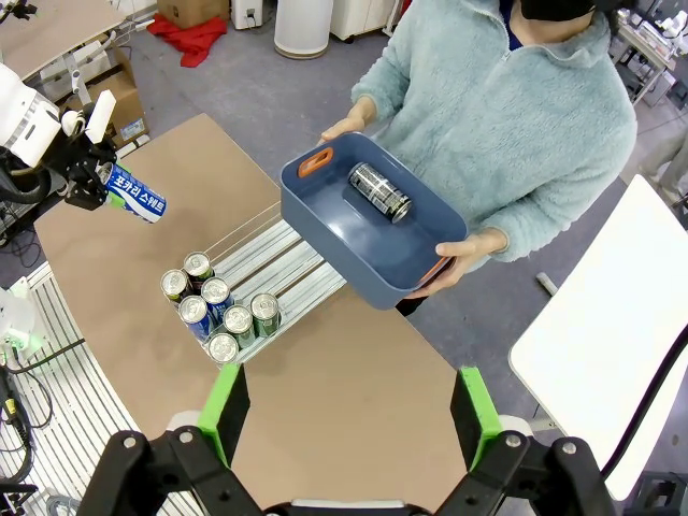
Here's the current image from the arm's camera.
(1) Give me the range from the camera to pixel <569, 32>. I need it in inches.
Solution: 16.7 in
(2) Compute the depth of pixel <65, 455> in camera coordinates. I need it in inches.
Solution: 27.7 in
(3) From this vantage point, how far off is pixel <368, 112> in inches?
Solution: 29.9 in
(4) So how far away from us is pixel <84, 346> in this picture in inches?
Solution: 32.2 in
